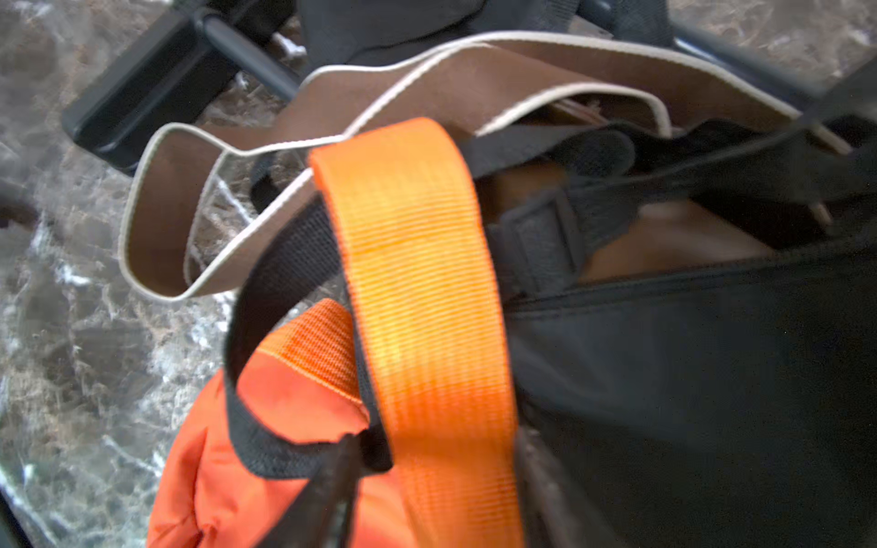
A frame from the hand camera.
> Compute the lateral displacement of the orange strap at 394,181 from the center of the fingertips. Give it in mm.
11mm to the left.
> How far ahead along the tool axis is the orange strap at 394,181 from the TCP (mm)?
15mm.
